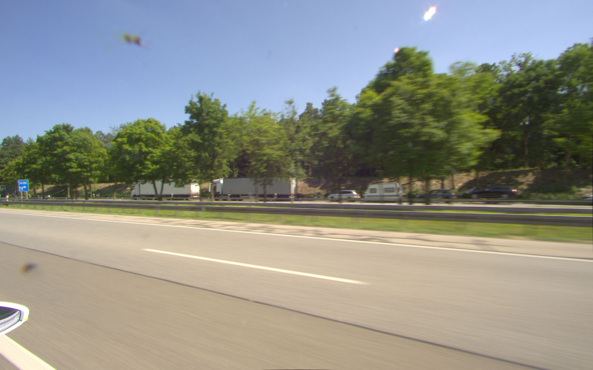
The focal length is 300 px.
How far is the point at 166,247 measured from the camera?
8.22 metres

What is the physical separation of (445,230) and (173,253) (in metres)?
9.15

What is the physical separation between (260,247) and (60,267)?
4.28m

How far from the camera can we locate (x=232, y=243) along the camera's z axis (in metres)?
8.89

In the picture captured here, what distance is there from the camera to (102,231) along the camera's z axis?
11662 millimetres

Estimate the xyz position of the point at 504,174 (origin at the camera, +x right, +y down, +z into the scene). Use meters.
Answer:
(33.59, -2.55, 48.95)

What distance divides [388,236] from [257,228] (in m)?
5.32

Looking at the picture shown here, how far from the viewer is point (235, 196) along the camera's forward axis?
52.6 m

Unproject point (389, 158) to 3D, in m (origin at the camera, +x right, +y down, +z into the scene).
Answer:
(7.53, -2.54, 24.60)

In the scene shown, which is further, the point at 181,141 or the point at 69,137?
the point at 69,137

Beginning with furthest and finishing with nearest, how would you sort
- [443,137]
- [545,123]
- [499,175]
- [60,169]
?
[499,175] → [60,169] → [545,123] → [443,137]

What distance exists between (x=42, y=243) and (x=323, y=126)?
2010 centimetres

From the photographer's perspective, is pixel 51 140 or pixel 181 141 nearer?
pixel 181 141

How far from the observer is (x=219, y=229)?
1221 cm

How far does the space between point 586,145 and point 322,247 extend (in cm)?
2325

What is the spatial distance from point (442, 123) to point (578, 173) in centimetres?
4261

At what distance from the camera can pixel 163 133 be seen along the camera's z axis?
37095 mm

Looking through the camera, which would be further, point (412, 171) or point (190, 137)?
point (190, 137)

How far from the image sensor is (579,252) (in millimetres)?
7356

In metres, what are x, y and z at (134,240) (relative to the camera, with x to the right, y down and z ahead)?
(-5.06, 1.49, 9.46)

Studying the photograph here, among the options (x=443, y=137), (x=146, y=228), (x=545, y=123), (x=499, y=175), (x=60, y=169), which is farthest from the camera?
(x=499, y=175)

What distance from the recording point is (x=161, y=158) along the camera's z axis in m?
36.2

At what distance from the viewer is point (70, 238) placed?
9.86 metres
